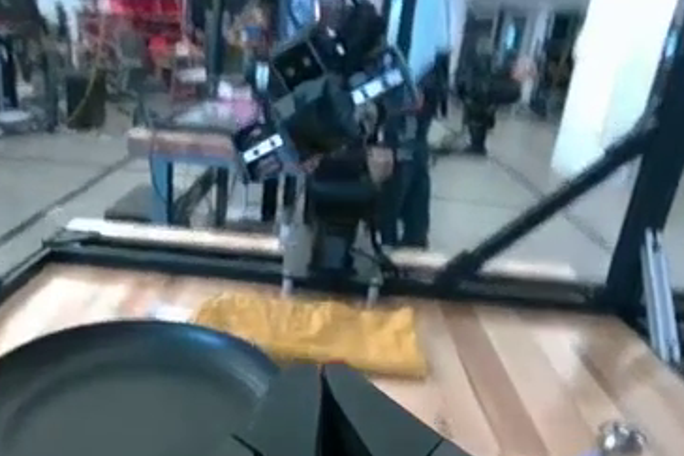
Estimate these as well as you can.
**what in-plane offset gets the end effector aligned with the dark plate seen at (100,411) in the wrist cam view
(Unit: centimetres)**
left 14.7, down 19.9

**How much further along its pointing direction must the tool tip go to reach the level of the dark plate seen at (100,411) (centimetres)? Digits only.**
31.8

